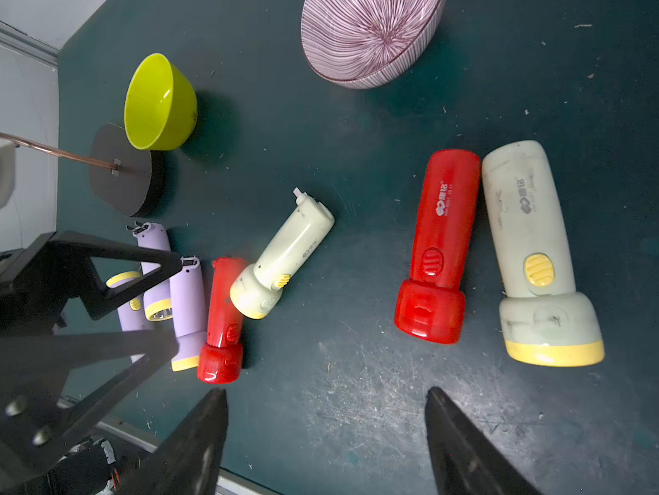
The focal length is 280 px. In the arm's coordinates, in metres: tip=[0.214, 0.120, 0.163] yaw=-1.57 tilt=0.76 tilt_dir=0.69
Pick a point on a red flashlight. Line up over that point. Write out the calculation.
Red flashlight: at (438, 246)
Where the gripper would land: (422, 330)
Error right in the picture ≈ 0.020 m
Error up in the picture ≈ 0.059 m
Picture right, in the arm's axes = (cos(yaw), sin(yaw)) = (cos(-1.57), sin(-1.57)) = (0.001, -1.000)
Picture up, in the arm's axes = (-sin(yaw), cos(yaw)) = (1.000, 0.001)
Move = error right * picture right + error up * picture up = 0.020 * (0.001, -1.000) + 0.059 * (1.000, 0.001) = (0.059, -0.020) m
Target = tip + move = (0.214, 0.120) + (0.059, -0.020) = (0.273, 0.100) m
Length of the move = sqrt(0.059^2 + (-0.020)^2) = 0.062 m
Lined up to begin with (within 0.02 m)? 0.062 >= 0.02, so no
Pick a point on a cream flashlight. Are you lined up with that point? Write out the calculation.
Cream flashlight: at (287, 255)
Where the gripper would land: (422, 330)
Error right in the picture ≈ -0.109 m
Error up in the picture ≈ 0.057 m
Picture right, in the arm's axes = (cos(yaw), sin(yaw)) = (cos(-1.57), sin(-1.57)) = (0.001, -1.000)
Picture up, in the arm's axes = (-sin(yaw), cos(yaw)) = (1.000, 0.001)
Move = error right * picture right + error up * picture up = -0.109 * (0.001, -1.000) + 0.057 * (1.000, 0.001) = (0.057, 0.109) m
Target = tip + move = (0.214, 0.120) + (0.057, 0.109) = (0.271, 0.229) m
Length of the move = sqrt(0.057^2 + 0.109^2) = 0.123 m
Lined up (within 0.02 m)? 0.123 >= 0.02, so no
